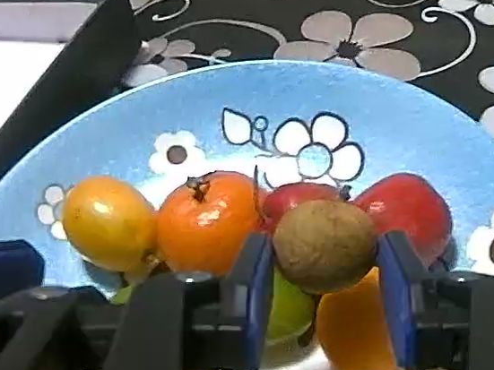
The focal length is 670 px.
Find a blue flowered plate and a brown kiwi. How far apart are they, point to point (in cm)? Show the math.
Blue flowered plate: at (282, 123), depth ≈ 27.2 cm
Brown kiwi: at (322, 245), depth ≈ 13.5 cm
Gap across the image ≈ 2.4 cm
Depth gap = 27.2 − 13.5 = 13.7 cm
Distance = √(gap across the image² + depth gap²) = √(2.4² + 13.7²) = 13.9 cm
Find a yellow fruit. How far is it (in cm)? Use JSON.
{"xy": [108, 220], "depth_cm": 21.9}
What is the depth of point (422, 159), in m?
0.245
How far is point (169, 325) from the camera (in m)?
0.084
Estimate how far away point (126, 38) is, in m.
0.332
